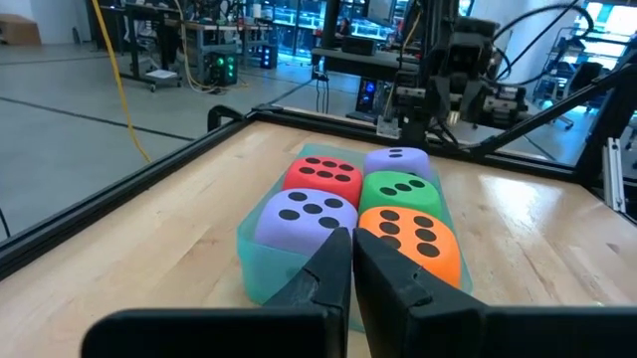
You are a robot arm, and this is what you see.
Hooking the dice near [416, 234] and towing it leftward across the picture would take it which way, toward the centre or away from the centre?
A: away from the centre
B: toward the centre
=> B: toward the centre
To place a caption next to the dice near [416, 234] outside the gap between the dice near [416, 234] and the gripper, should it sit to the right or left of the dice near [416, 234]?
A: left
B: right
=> B: right
